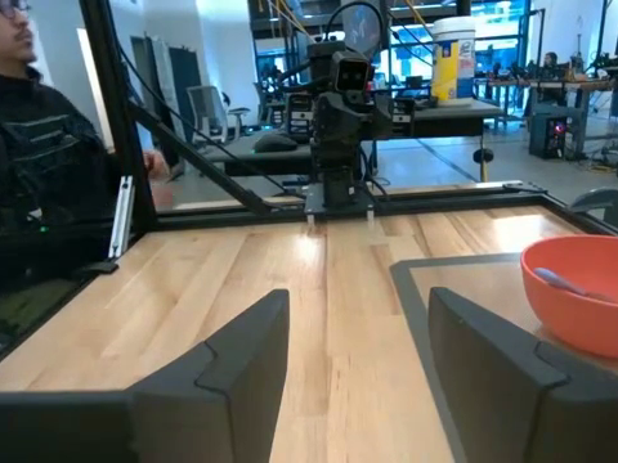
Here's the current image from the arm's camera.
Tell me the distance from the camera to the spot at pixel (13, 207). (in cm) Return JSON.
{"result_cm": 77.7}
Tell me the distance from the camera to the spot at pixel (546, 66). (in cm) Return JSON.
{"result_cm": 438.1}
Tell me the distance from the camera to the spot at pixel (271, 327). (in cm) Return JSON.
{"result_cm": 8.0}
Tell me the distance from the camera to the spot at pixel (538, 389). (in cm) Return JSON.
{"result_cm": 6.0}
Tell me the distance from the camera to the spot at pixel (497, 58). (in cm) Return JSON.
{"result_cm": 475.3}
